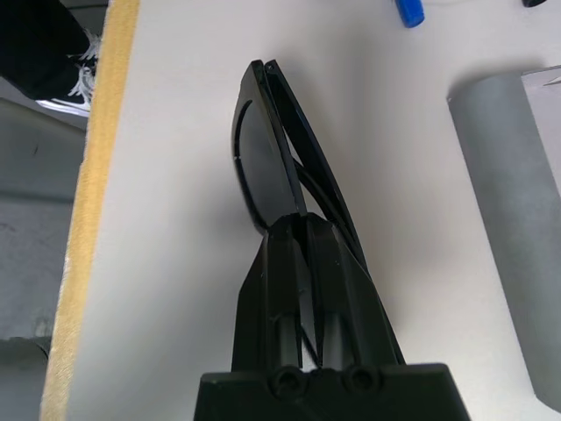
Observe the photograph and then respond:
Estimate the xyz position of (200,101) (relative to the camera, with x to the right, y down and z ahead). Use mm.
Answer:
(-38, -54, 173)

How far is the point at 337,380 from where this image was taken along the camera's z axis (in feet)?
0.199

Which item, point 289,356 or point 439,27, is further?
point 439,27

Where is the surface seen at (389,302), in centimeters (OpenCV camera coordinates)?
(5.5, 4.5, 16.6)

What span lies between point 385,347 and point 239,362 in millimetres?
32

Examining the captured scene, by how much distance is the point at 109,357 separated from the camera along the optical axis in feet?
0.496

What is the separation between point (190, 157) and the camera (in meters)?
0.168

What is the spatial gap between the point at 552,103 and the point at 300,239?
0.175 m

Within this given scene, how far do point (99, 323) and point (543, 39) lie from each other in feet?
0.919

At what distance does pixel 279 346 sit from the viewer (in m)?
0.078

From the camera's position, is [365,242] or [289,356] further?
[365,242]

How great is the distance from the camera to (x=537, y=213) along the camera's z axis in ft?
0.499

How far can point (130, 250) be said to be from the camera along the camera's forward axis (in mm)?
159

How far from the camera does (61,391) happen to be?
147mm

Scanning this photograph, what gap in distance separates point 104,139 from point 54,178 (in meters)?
0.172

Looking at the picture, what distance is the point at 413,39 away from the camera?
18.9cm

